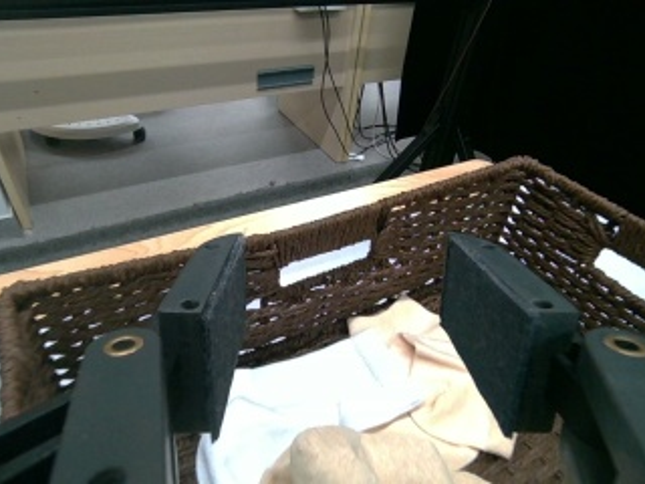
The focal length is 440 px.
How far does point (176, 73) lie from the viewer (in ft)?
4.385

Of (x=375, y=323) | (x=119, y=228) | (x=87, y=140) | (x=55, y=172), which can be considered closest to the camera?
(x=375, y=323)

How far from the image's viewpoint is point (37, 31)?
110.1cm

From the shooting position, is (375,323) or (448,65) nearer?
(375,323)

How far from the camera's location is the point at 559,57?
134.7 cm

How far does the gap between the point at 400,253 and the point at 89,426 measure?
309 mm

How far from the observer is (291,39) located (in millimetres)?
1447

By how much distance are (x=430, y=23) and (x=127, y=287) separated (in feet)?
4.829

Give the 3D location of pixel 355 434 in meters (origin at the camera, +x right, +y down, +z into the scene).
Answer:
(0.018, 0.106, 0.241)

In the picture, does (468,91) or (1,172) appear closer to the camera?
(1,172)

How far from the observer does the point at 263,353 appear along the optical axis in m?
0.326

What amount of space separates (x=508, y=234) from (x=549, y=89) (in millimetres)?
1225

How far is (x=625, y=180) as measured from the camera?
1.248m

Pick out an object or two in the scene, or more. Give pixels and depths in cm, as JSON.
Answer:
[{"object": "white cloth", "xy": [305, 404], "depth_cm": 28.0}, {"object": "beige cloths", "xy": [424, 372], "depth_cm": 31.3}]

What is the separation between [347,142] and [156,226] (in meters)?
0.840

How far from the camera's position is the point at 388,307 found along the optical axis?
370mm

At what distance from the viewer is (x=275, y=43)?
142.8cm

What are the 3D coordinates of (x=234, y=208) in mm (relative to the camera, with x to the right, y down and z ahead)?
(-309, -117, 1527)
